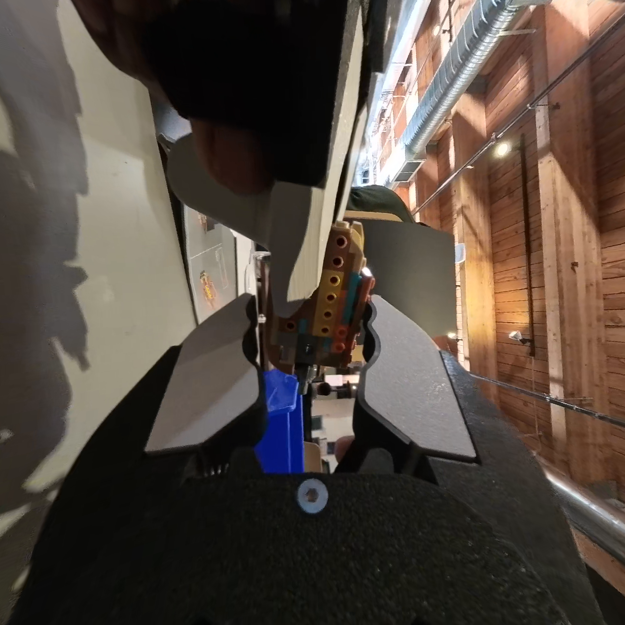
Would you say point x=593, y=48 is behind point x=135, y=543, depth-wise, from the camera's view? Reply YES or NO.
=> YES
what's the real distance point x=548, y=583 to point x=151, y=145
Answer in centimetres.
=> 28.8 cm
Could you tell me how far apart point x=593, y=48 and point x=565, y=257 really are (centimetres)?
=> 137.5 cm
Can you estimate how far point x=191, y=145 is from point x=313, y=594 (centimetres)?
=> 11.7 cm
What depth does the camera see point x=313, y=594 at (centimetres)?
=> 3.9 cm
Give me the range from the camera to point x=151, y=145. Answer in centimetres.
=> 20.4 cm
